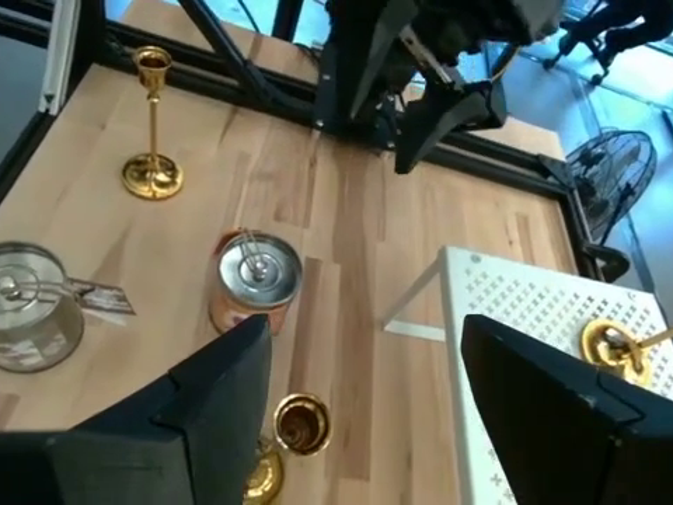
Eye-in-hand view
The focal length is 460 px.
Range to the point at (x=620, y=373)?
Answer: 14.4 inches
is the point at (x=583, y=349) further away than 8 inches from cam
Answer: Yes
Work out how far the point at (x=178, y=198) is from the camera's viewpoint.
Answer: 20.5 inches
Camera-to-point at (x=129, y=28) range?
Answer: 24.3 inches
